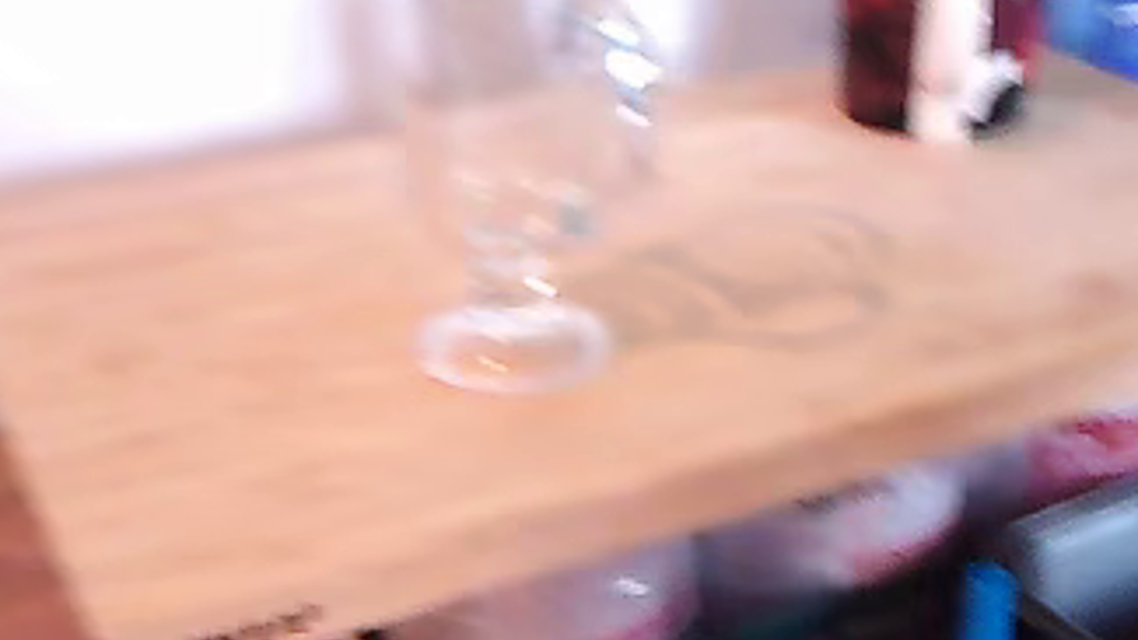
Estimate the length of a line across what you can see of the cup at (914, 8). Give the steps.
Real span ≈ 7.3 cm
Edges: (842, 8), (1041, 8)
Span in pixels = 1041 - 842 = 199 px
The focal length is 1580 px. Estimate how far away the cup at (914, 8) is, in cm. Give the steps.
Depth = focal length * real span / span in pixels = 1580 * 7.3 / 199 = 58.0 cm
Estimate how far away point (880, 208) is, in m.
0.56
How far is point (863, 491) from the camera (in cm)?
44.7
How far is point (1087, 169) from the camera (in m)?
0.59
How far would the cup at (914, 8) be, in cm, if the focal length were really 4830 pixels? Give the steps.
Depth = focal length * real span / span in pixels = 4830 * 7.3 / 199 = 177.2 cm
